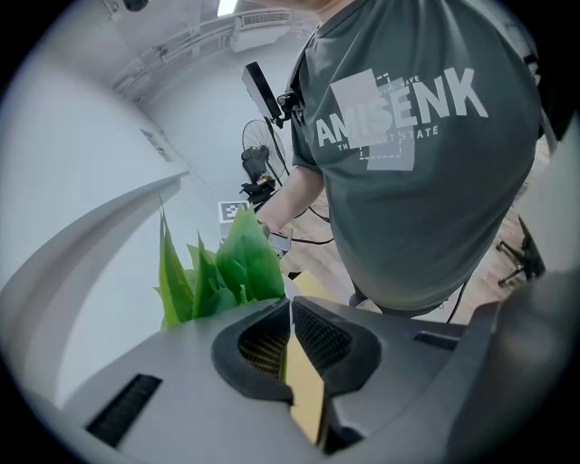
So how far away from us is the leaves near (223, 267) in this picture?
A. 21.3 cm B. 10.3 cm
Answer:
B
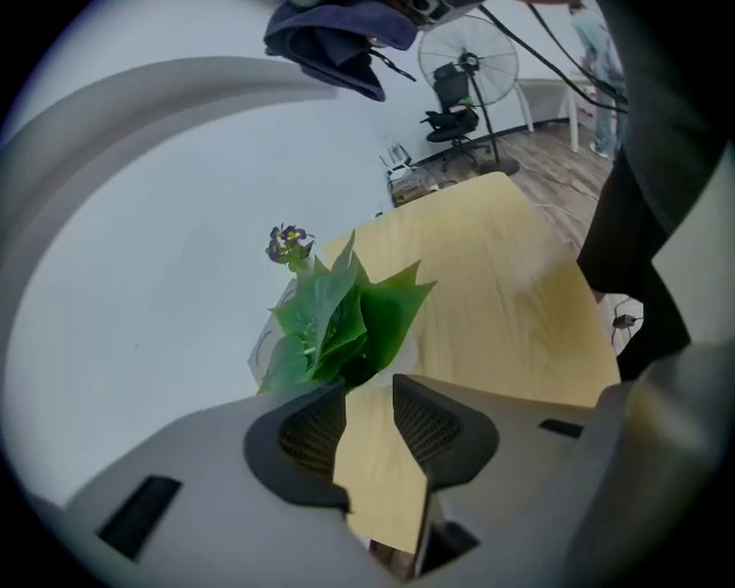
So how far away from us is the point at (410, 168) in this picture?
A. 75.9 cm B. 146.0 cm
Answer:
B
